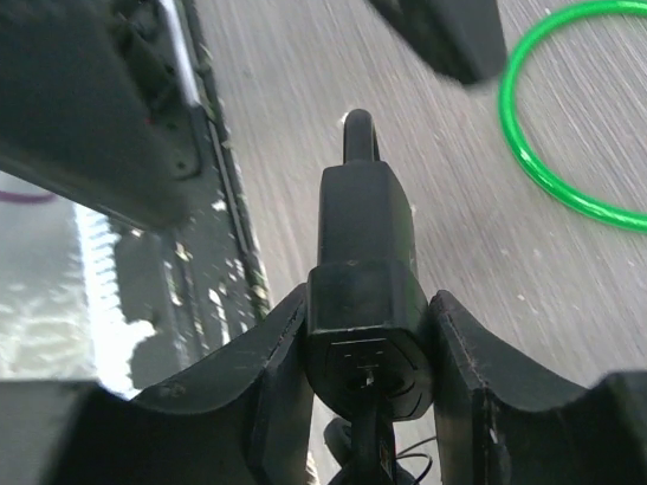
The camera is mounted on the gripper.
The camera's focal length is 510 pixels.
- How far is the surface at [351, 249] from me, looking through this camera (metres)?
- 0.109 m
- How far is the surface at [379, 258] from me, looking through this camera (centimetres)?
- 10.5 cm
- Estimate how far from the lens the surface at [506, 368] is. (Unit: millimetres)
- 84 mm
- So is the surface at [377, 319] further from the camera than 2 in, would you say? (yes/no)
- Yes
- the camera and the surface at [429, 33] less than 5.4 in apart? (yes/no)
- Yes
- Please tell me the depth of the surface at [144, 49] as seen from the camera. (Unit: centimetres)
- 43.2 cm
